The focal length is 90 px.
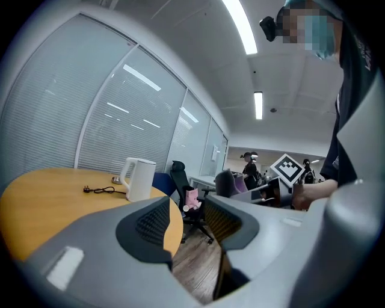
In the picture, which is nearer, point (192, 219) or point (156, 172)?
point (192, 219)

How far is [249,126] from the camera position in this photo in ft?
12.782

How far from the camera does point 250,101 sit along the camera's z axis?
8.959 feet

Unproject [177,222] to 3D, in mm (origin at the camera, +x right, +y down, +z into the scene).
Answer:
(-72, 342, 384)

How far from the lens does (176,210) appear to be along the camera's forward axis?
1.620 ft

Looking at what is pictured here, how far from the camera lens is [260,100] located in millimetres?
1862

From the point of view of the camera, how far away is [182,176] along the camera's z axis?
4.744 ft

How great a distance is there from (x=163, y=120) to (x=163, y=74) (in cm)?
72.5

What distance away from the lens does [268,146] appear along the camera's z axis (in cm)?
334.3

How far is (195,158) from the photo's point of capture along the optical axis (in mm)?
2005

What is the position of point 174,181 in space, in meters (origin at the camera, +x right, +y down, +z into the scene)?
(-0.223, 0.363, 1.160)

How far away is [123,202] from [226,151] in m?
4.162

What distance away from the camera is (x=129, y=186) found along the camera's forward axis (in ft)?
1.472

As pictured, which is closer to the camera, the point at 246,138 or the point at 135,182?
the point at 135,182

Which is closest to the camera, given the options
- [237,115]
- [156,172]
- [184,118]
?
[156,172]

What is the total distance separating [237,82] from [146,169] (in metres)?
3.327

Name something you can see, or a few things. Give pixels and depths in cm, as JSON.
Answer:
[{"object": "kettle", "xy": [139, 178], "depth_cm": 45.9}]

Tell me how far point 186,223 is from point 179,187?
2.176 ft
